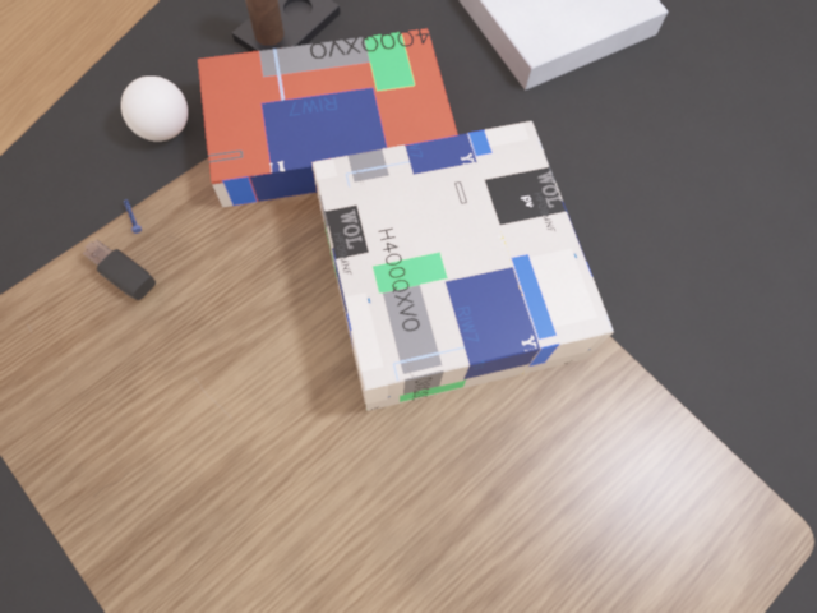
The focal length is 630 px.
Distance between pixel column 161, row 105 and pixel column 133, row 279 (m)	0.111 m
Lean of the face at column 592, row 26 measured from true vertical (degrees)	90°
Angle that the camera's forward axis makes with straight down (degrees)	22°
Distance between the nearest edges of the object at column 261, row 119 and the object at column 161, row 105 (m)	0.013 m
